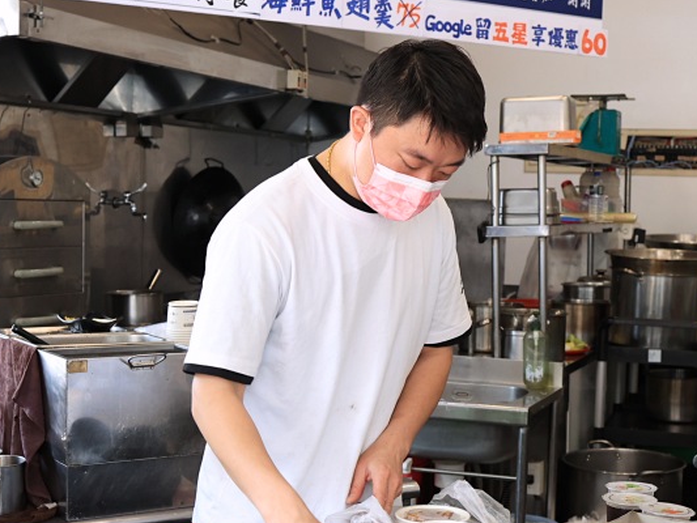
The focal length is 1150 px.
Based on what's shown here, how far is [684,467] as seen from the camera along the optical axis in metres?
5.36

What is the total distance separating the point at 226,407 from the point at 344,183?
52cm

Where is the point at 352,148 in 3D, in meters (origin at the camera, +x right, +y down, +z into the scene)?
(0.01, -0.22, 2.23)

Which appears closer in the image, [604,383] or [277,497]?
[277,497]

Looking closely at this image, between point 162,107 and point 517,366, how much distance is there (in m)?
3.02

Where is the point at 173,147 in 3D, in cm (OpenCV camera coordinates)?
(-107, -69, 716)

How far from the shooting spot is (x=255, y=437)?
195 cm

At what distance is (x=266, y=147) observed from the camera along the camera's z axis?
7.97 metres

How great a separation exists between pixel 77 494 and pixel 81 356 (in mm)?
377

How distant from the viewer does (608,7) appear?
765cm

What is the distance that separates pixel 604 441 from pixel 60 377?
3.46m

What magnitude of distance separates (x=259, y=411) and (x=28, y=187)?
2958 millimetres

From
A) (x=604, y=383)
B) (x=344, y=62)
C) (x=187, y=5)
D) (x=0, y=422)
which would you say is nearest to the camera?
(x=187, y=5)

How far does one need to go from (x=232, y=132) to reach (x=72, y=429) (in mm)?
4778

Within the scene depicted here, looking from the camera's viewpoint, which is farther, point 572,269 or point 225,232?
point 572,269

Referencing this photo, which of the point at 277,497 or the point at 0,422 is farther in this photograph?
the point at 0,422

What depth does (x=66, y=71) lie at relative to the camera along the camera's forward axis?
5.82 metres

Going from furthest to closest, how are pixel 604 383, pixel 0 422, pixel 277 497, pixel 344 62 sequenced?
pixel 344 62 > pixel 604 383 > pixel 0 422 > pixel 277 497

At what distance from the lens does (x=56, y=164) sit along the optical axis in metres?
5.13

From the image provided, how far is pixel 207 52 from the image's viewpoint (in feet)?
18.8

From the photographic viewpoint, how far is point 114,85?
637cm

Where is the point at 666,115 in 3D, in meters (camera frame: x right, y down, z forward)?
(2.11, -0.97, 7.57)

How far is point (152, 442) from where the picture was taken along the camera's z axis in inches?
123
